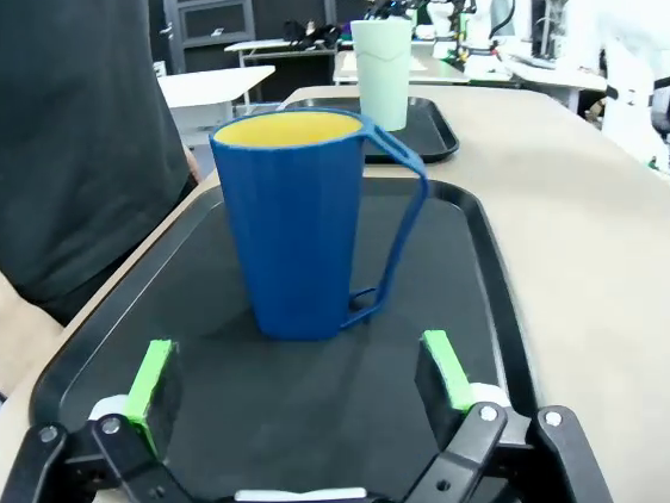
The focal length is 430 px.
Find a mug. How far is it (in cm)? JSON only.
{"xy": [301, 221], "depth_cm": 19.5}
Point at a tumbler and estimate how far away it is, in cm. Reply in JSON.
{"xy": [382, 72], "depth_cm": 56.3}
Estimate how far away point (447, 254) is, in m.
0.302
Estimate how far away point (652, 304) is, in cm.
22.8
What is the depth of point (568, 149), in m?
0.516
